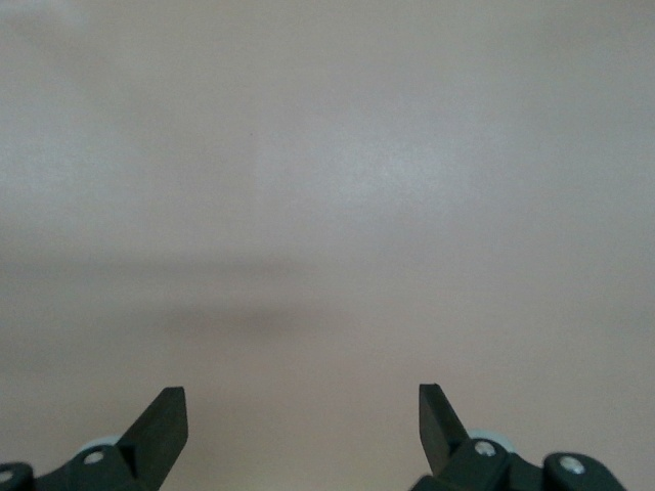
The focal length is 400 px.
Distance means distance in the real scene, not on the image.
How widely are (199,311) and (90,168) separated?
276 mm

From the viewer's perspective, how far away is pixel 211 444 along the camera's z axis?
0.65 m

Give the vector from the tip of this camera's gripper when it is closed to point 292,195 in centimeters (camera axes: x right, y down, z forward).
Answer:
(-4.8, -13.9, 44.9)

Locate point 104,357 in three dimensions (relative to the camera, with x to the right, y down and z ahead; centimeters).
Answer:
(-36.3, 17.8, 63.2)

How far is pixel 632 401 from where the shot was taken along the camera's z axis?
654 mm

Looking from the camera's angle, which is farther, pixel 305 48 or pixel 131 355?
pixel 131 355

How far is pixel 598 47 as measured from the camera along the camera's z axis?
59.5 centimetres

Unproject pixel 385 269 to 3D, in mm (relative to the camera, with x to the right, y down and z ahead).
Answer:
(87, 35, 626)

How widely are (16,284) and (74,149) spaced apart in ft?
0.77

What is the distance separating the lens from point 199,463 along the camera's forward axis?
653 millimetres

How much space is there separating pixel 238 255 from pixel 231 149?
0.16 meters

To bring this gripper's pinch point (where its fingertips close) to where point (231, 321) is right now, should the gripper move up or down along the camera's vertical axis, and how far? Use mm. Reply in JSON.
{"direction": "down", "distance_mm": 59}

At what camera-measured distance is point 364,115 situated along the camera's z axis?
0.60 meters

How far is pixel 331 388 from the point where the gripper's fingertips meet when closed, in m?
0.51

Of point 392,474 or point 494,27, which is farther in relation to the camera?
point 392,474

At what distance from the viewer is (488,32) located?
591 millimetres

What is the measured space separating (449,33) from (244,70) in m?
0.31

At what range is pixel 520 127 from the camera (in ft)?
1.99

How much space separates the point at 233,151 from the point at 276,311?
257 millimetres

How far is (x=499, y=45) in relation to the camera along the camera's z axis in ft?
1.95

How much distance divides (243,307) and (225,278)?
2.09 inches

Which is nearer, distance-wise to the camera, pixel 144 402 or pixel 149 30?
pixel 149 30

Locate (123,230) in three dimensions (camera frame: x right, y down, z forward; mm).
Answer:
(-322, -26, 614)

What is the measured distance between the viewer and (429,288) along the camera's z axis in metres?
0.63

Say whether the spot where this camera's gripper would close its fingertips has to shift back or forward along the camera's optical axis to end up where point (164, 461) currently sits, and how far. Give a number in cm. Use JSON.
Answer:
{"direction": "back", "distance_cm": 3.7}
